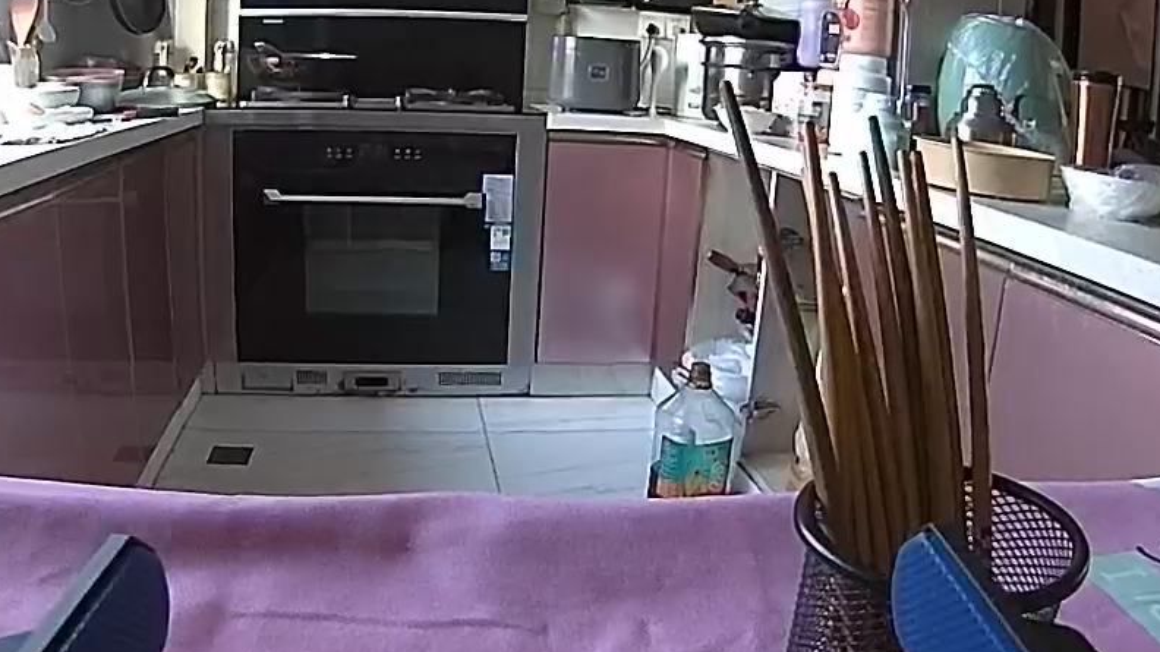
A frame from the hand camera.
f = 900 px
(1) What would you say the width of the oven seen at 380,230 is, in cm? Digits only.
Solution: 82.2
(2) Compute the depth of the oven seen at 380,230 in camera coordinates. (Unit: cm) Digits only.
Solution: 234.3
